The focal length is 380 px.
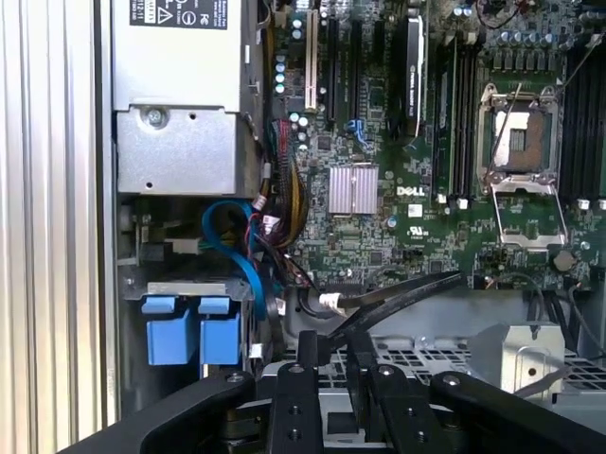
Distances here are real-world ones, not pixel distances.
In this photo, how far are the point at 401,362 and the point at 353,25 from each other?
305 mm

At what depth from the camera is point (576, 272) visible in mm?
356

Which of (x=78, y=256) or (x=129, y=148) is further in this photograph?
(x=78, y=256)

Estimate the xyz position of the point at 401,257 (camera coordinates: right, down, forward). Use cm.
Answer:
(9.1, 2.5, 35.2)

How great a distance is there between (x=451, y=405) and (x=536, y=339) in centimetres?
21.8

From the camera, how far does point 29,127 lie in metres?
0.353

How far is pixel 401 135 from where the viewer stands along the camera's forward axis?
0.284 metres

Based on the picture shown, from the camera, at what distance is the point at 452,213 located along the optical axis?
0.349 metres

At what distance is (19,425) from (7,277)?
0.150 m

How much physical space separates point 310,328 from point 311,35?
268 millimetres

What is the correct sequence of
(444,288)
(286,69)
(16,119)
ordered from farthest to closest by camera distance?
1. (16,119)
2. (286,69)
3. (444,288)

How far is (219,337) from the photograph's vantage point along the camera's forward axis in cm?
21.4

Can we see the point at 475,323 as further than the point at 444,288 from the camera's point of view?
Yes

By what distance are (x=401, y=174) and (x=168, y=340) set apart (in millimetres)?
242

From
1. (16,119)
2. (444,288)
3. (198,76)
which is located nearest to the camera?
(198,76)

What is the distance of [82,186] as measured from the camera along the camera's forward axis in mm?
359

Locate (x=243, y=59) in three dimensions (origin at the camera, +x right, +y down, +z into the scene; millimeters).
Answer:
(-33, -95, 206)

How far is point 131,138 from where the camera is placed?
0.195 m

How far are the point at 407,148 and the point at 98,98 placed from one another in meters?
0.252

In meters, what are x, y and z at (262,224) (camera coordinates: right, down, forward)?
(-0.033, -0.005, 0.303)

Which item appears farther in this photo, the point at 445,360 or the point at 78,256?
the point at 78,256

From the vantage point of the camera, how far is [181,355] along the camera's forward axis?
214 millimetres

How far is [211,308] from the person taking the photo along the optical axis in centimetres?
20.6
